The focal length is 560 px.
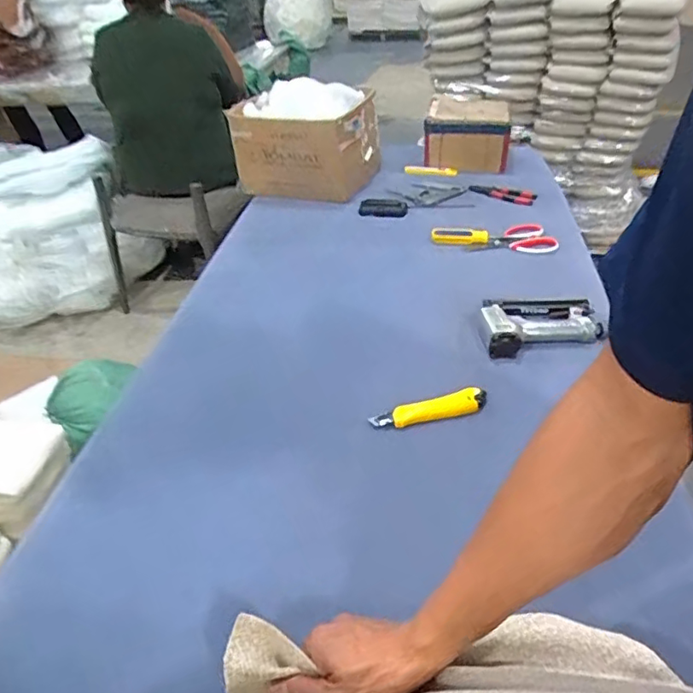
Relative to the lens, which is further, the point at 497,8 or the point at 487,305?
the point at 497,8

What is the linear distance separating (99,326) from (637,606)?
2.28m

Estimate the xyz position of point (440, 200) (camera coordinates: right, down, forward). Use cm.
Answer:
(22.0, -34.2, 130.7)

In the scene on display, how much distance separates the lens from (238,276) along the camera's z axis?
1129mm

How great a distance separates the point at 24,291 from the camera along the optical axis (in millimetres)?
2311

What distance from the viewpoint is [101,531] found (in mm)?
659

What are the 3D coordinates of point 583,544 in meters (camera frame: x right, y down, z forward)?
(0.151, 0.127, 0.357)

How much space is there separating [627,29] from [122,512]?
212.4cm

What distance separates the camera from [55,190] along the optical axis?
2438mm

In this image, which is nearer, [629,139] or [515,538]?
[515,538]

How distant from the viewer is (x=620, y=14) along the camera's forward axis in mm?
1841

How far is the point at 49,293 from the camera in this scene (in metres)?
2.32

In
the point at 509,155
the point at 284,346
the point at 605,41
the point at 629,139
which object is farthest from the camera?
the point at 629,139

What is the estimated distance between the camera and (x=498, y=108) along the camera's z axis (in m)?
1.42

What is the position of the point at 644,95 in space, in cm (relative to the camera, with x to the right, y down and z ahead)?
(107.2, -90.3, 201.2)

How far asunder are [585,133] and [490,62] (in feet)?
1.44

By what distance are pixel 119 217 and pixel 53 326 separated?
0.58 m

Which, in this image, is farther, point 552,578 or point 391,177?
point 391,177

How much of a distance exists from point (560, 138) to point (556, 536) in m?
2.04

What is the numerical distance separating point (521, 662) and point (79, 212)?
259.4 centimetres

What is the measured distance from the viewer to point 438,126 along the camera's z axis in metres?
1.39

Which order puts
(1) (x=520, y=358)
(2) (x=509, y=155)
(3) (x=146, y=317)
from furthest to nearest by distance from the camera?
(3) (x=146, y=317) → (2) (x=509, y=155) → (1) (x=520, y=358)

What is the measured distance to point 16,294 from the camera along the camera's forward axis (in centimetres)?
232.5
